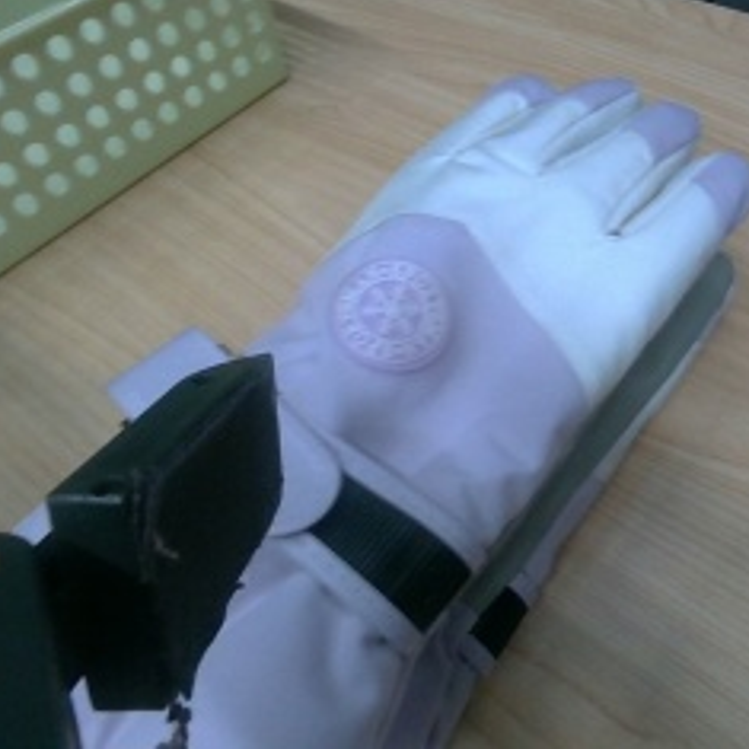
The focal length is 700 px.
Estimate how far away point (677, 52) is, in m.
0.36
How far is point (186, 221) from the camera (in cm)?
30.6
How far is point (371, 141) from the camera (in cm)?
33.2
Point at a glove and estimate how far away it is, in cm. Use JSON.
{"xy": [495, 294], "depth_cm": 17.4}
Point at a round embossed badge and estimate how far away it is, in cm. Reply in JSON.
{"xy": [390, 310], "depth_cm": 16.5}
